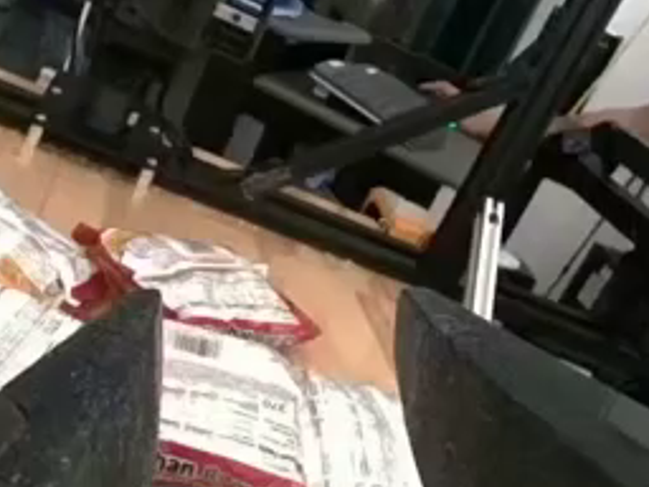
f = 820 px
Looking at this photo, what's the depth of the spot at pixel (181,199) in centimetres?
75.3
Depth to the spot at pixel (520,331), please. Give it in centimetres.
90.0
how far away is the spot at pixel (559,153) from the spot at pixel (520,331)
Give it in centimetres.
23.4
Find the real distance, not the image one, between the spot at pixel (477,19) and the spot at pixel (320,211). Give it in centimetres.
298.5
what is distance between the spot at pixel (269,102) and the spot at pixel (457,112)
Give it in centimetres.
36.9
